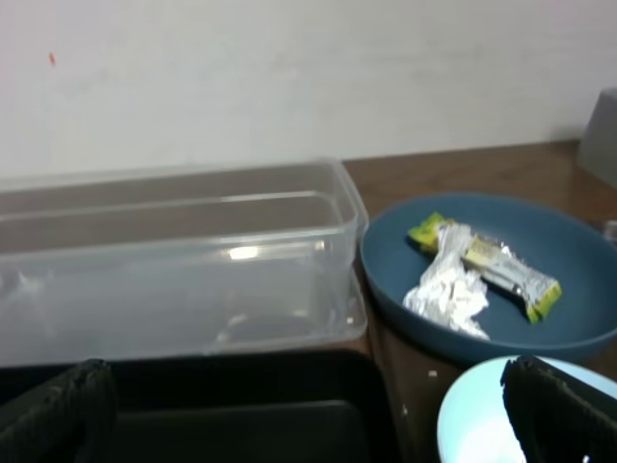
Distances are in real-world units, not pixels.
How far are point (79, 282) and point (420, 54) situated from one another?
1.658 feet

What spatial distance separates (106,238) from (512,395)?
0.37 m

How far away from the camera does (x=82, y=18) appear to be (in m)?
0.49

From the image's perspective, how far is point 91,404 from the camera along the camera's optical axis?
3.36 inches

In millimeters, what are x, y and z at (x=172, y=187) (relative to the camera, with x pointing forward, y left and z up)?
(367, 119, 39)

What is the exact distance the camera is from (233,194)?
376 mm

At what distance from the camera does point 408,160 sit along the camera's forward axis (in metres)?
0.62

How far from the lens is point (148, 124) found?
0.56 meters

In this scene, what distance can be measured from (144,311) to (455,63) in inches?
20.49

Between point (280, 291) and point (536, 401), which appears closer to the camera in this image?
point (536, 401)

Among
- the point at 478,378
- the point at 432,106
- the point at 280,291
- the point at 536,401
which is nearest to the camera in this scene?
the point at 536,401

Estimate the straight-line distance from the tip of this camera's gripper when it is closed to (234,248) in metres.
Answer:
0.17

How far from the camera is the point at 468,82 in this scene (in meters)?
0.60

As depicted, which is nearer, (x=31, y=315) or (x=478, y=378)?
(x=478, y=378)

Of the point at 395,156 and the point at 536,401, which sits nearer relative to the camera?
the point at 536,401

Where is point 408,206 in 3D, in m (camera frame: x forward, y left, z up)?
(0.400, -0.095, 0.024)

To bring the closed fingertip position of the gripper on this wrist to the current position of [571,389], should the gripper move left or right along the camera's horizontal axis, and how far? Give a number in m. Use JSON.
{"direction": "right", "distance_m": 0.049}

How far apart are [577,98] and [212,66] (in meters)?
0.54

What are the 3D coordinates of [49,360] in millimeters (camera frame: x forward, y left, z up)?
(302, 190, -95)

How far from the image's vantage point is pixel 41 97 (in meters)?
0.52

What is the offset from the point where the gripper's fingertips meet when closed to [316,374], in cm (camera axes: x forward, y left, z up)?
(17.0, -0.7, -5.7)

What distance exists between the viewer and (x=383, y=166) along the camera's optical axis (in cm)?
59.7

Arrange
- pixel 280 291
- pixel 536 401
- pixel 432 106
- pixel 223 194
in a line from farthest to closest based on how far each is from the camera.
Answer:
pixel 432 106 > pixel 223 194 > pixel 280 291 > pixel 536 401

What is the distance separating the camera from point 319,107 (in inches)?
22.93

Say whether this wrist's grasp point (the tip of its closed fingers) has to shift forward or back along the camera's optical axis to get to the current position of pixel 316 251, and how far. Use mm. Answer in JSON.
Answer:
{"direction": "forward", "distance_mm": 174}

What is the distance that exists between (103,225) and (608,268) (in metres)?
0.42

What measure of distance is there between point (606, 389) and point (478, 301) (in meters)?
0.11
